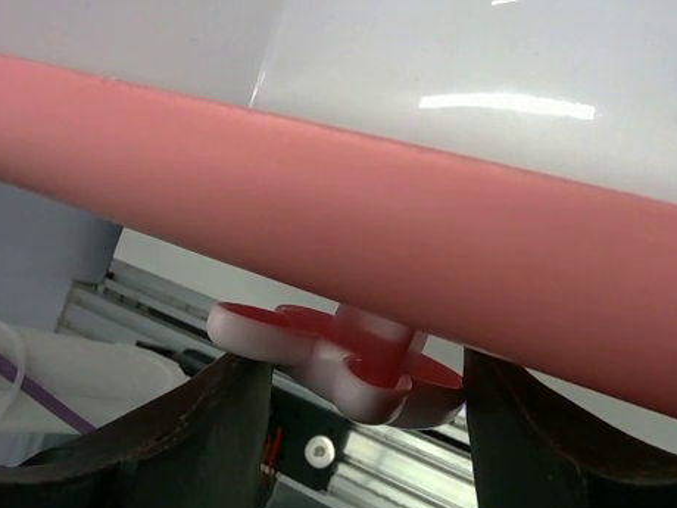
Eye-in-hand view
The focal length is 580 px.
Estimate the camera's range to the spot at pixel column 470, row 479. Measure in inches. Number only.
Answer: 18.0
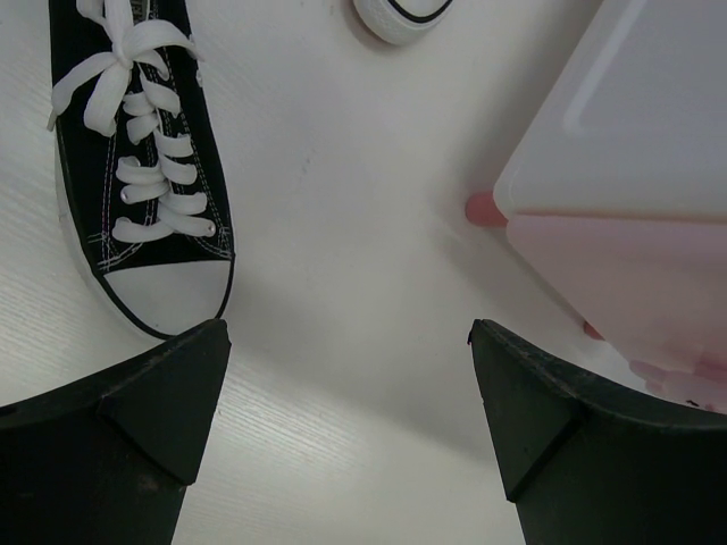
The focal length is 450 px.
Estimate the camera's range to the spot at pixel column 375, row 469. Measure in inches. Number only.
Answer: 15.5
